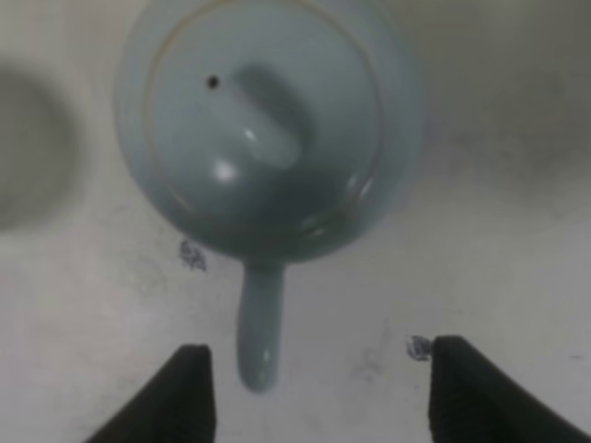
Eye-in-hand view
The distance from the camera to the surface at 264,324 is 20.0 cm.
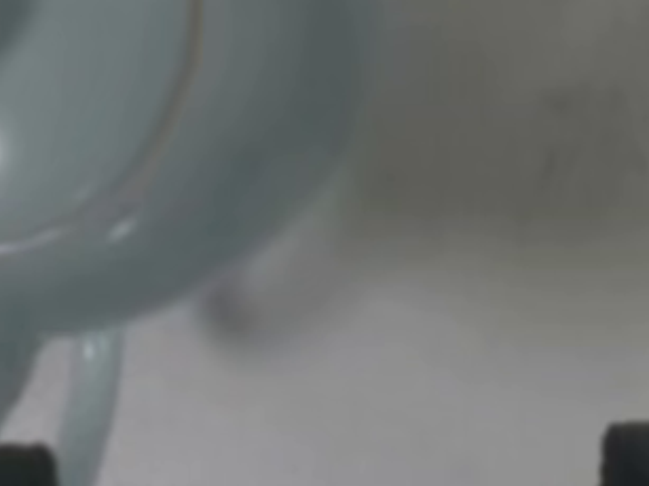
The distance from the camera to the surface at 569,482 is 17.8 cm.
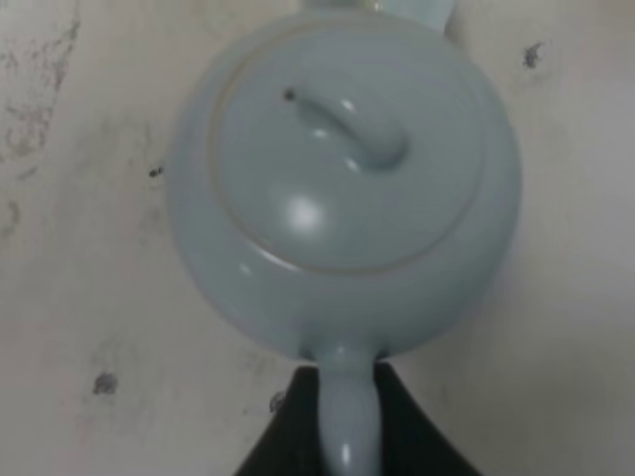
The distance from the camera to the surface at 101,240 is 24.0 cm.
